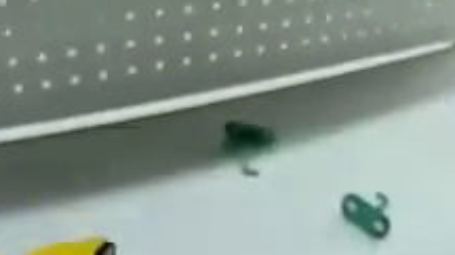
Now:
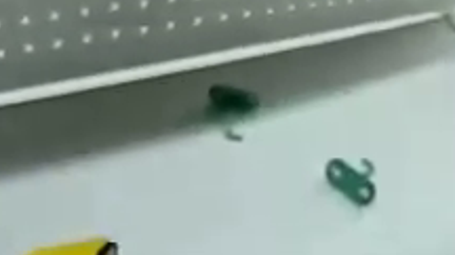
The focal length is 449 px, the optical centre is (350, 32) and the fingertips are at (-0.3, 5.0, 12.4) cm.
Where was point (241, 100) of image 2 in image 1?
[256, 135]
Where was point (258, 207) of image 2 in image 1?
[274, 242]
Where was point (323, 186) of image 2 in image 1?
[338, 221]
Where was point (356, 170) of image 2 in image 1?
[371, 204]
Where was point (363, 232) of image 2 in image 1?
out of view
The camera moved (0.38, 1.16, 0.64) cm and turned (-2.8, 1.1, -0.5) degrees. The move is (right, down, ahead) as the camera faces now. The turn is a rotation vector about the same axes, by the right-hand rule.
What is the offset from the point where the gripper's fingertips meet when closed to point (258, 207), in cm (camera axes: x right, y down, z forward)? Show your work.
Match in image 1: (274, 242)
Lens distortion: too large to triangulate
Depth ≈ 28.9 cm
Right of the camera ≈ -6.4 cm
Down from the camera ≈ 12.1 cm
From the fingertips = (right, down, depth) - fingertips = (-6.4, 12.1, 28.9) - (-0.3, 5.0, 12.4) = (-6.1, 7.1, 16.5) cm
Would closing now pinch that exact spot? no
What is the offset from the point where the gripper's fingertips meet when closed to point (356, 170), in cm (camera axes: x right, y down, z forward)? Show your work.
Match in image 1: (371, 204)
Lens distortion: too large to triangulate
Depth ≈ 32.0 cm
Right of the camera ≈ 0.5 cm
Down from the camera ≈ 10.2 cm
From the fingertips = (right, down, depth) - fingertips = (0.5, 10.2, 32.0) - (-0.3, 5.0, 12.4) = (0.8, 5.2, 19.6) cm
Would closing now pinch that exact spot? no
